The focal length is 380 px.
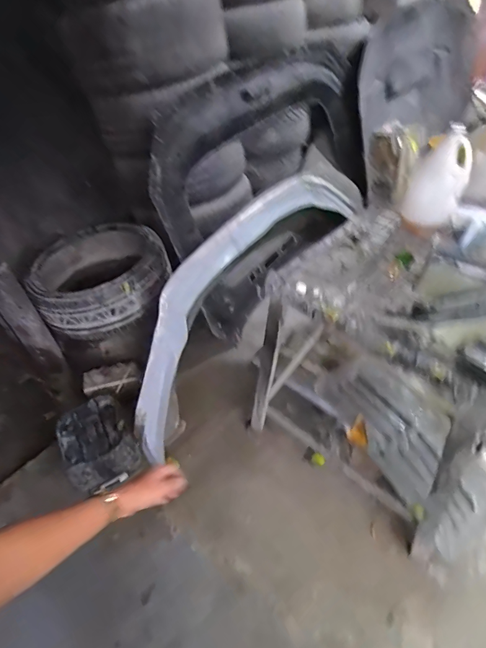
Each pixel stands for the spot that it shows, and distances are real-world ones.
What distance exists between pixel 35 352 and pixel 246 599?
1.28 meters

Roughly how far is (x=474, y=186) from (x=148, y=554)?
1.77 metres

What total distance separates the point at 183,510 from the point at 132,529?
199mm

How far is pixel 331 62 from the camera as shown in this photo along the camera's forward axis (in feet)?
7.56

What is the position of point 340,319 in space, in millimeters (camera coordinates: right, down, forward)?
(239, -11, 924)

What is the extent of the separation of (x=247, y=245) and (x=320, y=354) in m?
0.69

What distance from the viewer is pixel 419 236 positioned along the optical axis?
1357 millimetres

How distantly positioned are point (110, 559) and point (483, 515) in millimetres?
1269

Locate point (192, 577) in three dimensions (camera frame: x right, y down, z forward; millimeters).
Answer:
(-175, 882, 1311)

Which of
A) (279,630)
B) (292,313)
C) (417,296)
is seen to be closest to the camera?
(417,296)

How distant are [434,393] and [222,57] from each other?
1840 millimetres

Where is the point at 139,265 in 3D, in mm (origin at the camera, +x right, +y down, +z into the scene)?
(-466, -265, 1704)

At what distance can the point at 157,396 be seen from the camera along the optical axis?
141.7 cm

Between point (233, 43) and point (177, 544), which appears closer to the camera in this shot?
point (177, 544)

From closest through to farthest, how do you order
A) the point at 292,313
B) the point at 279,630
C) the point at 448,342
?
the point at 448,342, the point at 279,630, the point at 292,313

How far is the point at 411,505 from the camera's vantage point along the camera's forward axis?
1246 mm

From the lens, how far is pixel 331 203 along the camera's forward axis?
217.7 cm

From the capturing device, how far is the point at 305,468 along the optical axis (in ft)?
4.96

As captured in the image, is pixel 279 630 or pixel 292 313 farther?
pixel 292 313

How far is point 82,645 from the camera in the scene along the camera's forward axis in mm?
1178

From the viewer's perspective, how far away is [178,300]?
4.771 feet

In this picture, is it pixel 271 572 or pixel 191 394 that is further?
pixel 191 394

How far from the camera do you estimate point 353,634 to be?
1.14 meters
